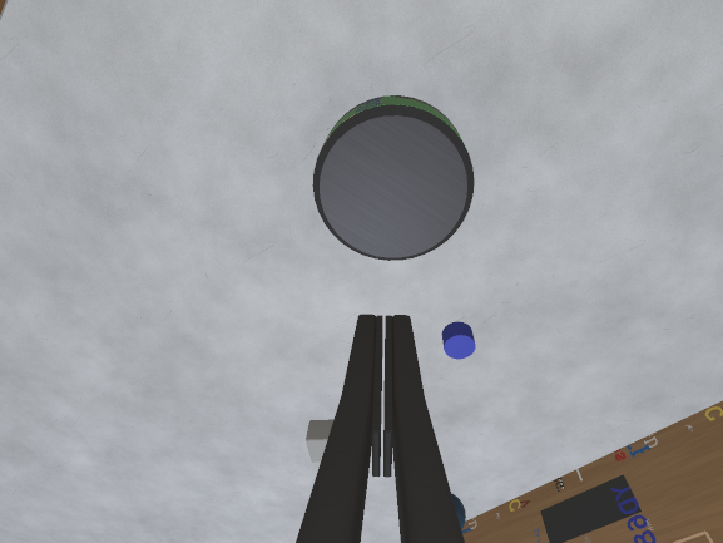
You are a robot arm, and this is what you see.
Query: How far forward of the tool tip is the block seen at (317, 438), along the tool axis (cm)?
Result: ~13.6 centimetres
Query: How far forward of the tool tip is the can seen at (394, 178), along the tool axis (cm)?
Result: ~11.7 centimetres
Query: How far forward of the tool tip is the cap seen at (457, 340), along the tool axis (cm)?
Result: ~13.8 centimetres
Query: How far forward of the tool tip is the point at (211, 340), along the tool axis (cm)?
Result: ~15.6 centimetres
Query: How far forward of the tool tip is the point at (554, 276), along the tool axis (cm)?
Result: ~15.2 centimetres
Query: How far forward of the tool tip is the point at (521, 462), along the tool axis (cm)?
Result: ~15.4 centimetres
